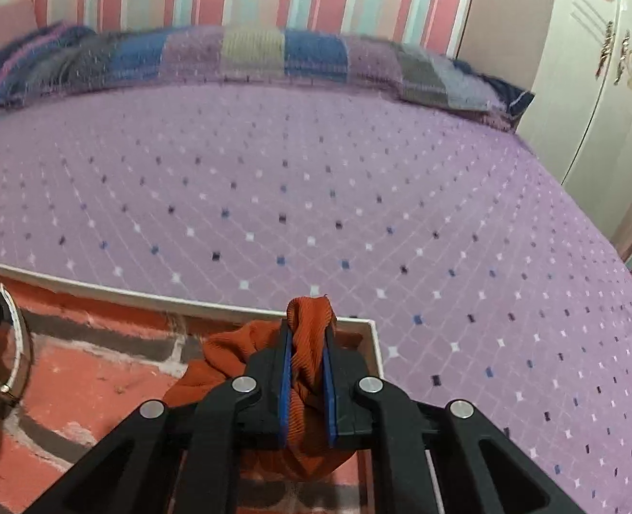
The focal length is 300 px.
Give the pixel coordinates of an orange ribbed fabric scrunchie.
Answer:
(309, 333)

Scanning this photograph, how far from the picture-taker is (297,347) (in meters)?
0.095

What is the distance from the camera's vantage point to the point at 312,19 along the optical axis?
3.297 feet

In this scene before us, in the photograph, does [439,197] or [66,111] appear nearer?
[439,197]

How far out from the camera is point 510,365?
19.6 cm

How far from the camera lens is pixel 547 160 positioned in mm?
865

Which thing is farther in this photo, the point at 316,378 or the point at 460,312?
the point at 460,312

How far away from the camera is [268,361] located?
84 mm

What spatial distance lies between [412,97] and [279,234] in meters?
0.700

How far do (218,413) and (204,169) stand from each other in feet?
1.003

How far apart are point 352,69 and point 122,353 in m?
0.787

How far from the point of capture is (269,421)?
0.063 meters

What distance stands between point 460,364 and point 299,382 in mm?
157

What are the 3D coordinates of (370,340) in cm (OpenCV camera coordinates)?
(3.2, 4.9, 16.8)

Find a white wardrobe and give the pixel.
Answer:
[600, 94]

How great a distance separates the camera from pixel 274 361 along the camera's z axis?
0.084 metres

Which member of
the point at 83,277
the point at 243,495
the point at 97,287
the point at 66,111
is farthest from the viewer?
the point at 66,111

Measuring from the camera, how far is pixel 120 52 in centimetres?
54.3

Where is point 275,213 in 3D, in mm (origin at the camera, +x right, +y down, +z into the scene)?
(-38, -41, 278)
